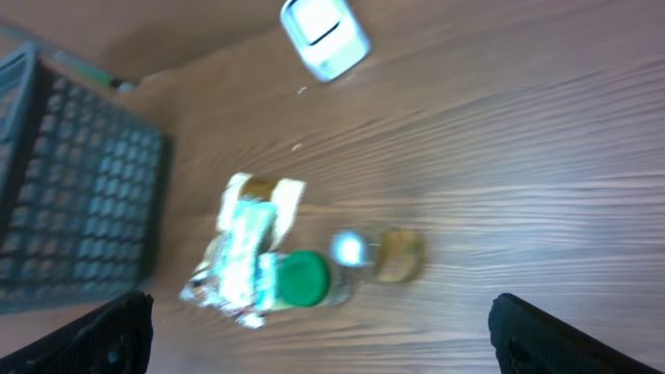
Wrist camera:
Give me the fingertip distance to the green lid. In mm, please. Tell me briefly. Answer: About 309 mm from the green lid.
